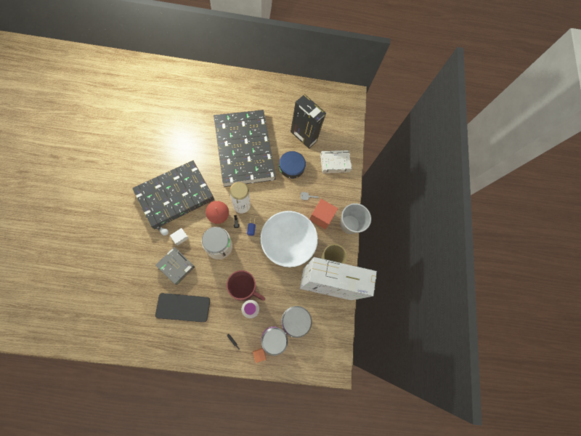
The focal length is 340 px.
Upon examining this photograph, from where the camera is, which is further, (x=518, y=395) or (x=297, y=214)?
(x=518, y=395)

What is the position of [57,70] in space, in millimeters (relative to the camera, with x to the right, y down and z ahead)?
(-784, -496, 1138)

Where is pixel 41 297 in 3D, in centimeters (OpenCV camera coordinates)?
(-68.7, 22.0, 93.6)

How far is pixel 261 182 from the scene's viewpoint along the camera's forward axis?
108.8 centimetres

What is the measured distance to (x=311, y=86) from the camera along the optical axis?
120.9 centimetres

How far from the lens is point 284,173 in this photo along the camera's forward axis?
1078mm

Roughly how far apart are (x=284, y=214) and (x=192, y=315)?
38.8 centimetres

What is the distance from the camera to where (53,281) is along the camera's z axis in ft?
3.116

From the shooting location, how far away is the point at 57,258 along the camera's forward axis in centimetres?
96.8

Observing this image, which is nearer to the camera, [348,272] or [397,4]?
[348,272]

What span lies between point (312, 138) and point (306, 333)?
0.589m

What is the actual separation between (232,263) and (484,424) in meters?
1.604

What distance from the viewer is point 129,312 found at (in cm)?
94.4

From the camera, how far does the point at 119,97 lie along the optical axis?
3.708ft

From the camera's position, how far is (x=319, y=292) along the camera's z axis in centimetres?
98.7

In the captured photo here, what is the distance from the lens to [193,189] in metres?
1.027

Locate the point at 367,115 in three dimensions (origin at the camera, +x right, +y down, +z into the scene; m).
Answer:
(0.490, -0.651, 2.145)

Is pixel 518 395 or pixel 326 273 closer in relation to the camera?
pixel 326 273

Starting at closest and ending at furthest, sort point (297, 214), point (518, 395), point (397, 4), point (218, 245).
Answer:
point (218, 245)
point (297, 214)
point (518, 395)
point (397, 4)

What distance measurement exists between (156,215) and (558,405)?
2.164m

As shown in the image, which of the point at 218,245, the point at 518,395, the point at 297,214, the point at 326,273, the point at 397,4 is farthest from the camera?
the point at 397,4

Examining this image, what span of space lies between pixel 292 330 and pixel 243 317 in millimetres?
145

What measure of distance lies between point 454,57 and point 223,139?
765 millimetres
